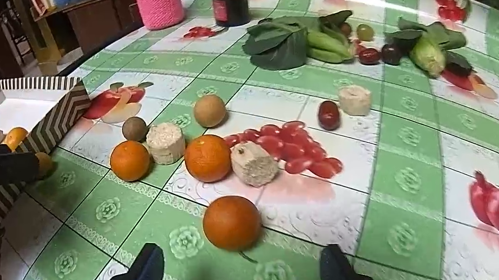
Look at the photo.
Estimate the small orange fruit near x=206, y=153's real width, not how big it looks in the image. Reply in plain English. Answer: The real width of the small orange fruit near x=206, y=153 is roughly 3 cm.
Given the small orange fruit near x=206, y=153 and the red date near x=329, y=116, return the one closer to the camera. Reply in plain English. Answer: Of the small orange fruit near x=206, y=153 and the red date near x=329, y=116, the camera is closer to the small orange fruit.
